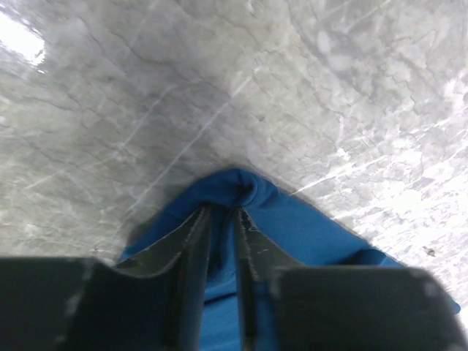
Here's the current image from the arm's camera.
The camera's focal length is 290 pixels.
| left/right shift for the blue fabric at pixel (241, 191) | 1.0 cm right |
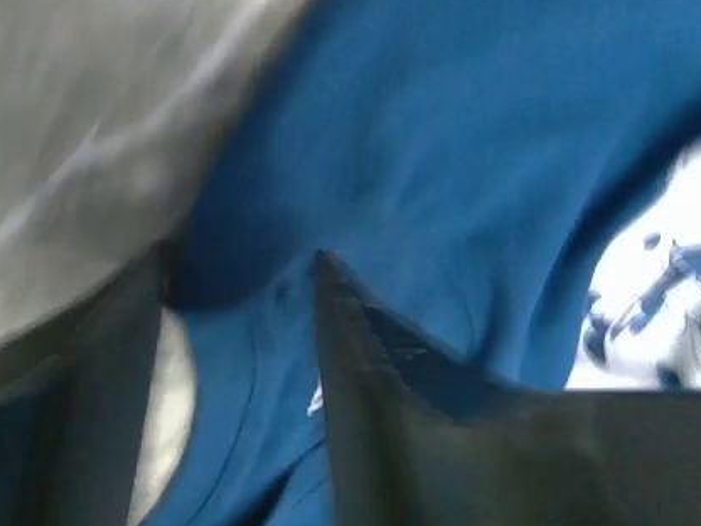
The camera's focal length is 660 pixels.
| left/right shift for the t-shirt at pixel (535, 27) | 7.2 cm right |
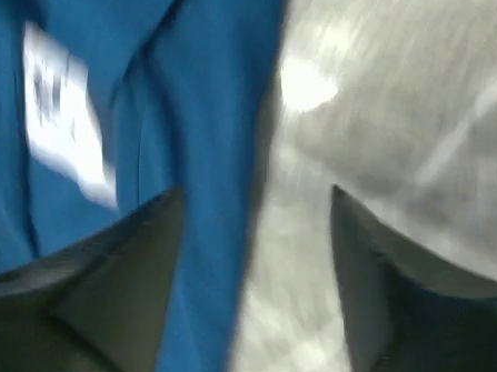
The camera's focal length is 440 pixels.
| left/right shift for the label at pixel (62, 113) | 11.0 cm left |
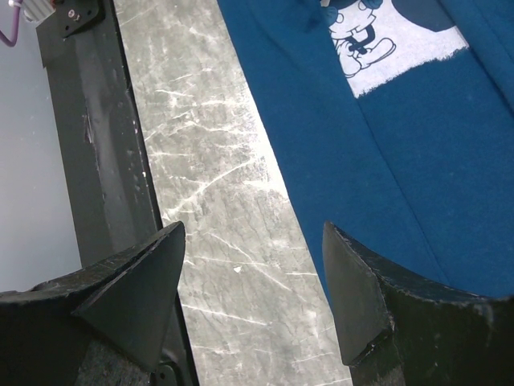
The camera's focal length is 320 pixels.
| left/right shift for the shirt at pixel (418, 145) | 12.7 cm right |
